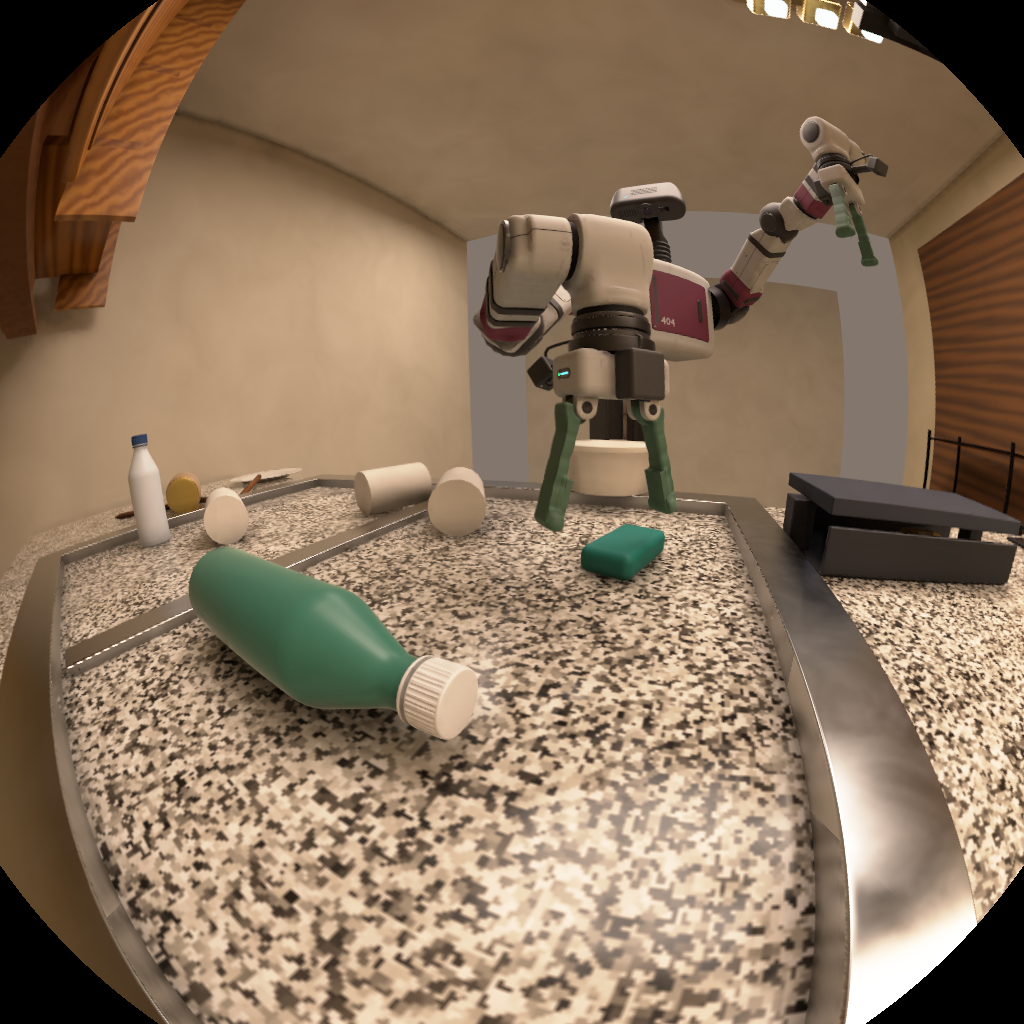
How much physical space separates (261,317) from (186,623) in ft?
5.227

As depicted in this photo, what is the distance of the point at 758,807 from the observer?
0.304ft

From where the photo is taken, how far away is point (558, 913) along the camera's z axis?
0.068 meters

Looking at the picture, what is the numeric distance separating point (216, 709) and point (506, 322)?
38.9 cm

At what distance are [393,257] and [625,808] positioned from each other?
2.561 metres

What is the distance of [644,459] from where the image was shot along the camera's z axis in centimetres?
53.8

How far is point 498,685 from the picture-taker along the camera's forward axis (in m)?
0.190

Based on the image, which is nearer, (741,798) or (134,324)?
(741,798)

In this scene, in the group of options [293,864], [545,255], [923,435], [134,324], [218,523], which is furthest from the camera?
[923,435]

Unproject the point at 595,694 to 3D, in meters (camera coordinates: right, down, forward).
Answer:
(0.044, 0.096, 0.179)

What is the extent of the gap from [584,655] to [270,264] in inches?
75.09

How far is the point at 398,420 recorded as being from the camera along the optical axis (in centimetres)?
216.4

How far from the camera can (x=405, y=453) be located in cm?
225.8

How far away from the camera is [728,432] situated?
343.8 centimetres

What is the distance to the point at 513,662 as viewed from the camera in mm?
211

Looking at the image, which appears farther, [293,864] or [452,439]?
[452,439]

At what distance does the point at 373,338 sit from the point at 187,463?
4.057ft

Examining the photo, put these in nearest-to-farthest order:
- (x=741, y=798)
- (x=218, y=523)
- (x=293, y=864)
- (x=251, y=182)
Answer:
(x=293, y=864) < (x=741, y=798) < (x=218, y=523) < (x=251, y=182)

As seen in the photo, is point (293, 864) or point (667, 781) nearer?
point (293, 864)

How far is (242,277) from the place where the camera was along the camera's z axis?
1075mm

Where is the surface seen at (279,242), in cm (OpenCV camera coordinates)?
(-107.3, -124.4, 117.7)

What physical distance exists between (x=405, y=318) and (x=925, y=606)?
2.529 m

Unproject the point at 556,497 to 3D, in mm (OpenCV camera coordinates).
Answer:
(32, -10, 270)
